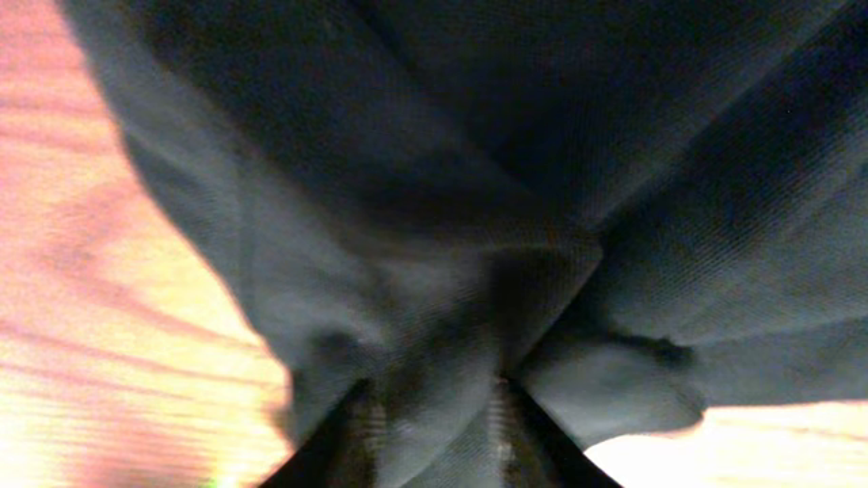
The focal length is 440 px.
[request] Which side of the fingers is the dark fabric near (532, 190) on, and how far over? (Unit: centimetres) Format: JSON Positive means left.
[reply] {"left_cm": -2.3}
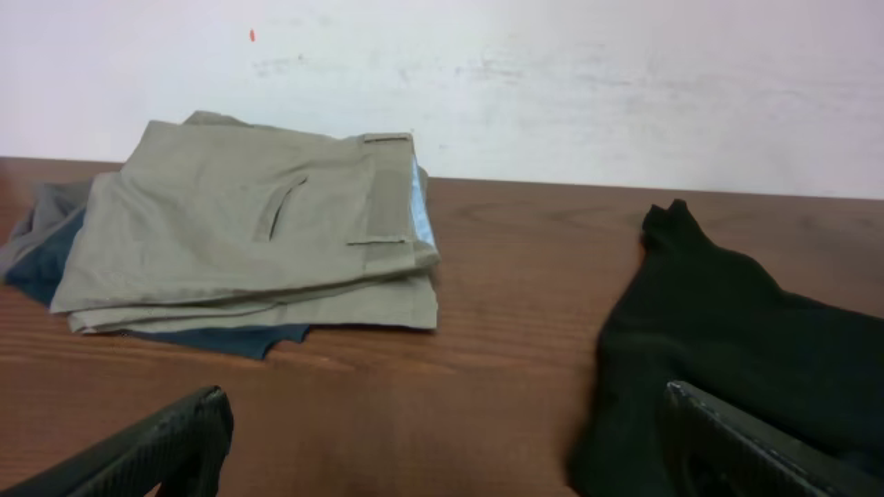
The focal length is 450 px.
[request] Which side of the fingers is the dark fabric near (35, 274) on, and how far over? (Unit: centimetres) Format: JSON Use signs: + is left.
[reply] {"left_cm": 33.4}
